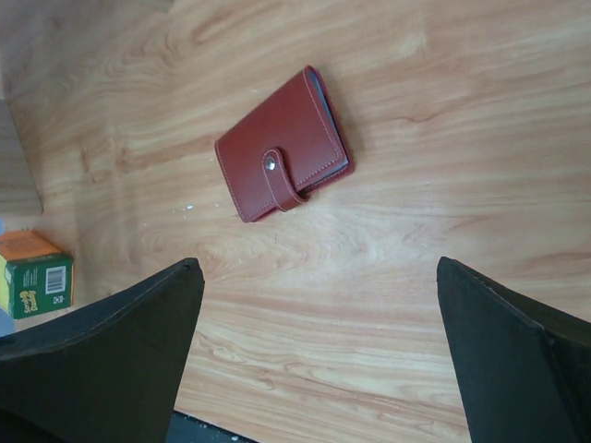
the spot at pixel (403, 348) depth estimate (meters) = 0.252
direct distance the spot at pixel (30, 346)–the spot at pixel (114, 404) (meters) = 0.027
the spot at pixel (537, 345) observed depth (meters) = 0.076
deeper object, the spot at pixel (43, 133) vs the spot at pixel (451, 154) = spot at pixel (43, 133)
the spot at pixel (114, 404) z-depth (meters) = 0.089
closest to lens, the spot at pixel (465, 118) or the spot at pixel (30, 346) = spot at pixel (30, 346)
